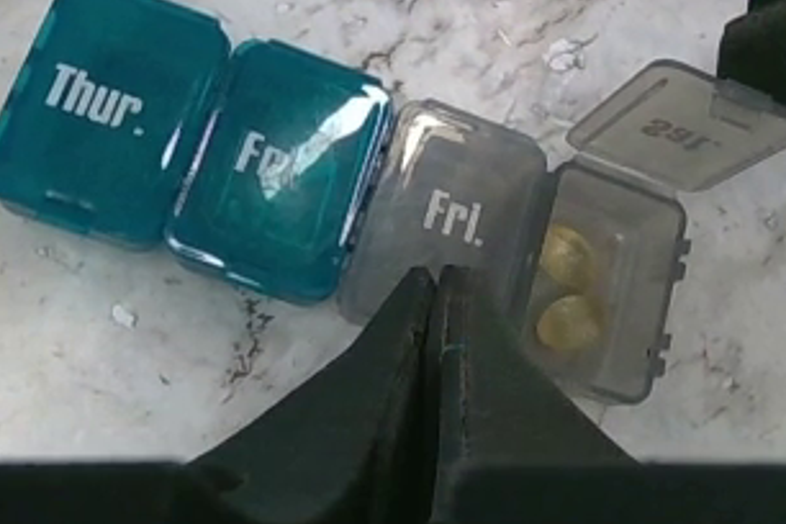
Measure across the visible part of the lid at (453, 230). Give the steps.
Real size ≈ 2.8 cm
Edges: (371, 204), (530, 255)
Size in pixels = √((530 − 371)² + (255 − 204)²) = 167 px
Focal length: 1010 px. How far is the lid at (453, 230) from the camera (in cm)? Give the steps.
Depth = focal length × real size ÷ size in pixels = 1010 × 2.8 ÷ 167 = 16.9 cm
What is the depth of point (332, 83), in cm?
16.7
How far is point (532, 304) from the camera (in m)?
0.170
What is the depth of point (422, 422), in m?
0.092
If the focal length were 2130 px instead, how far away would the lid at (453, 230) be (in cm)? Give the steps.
Depth = focal length × real size ÷ size in pixels = 2130 × 2.8 ÷ 167 = 35.7 cm
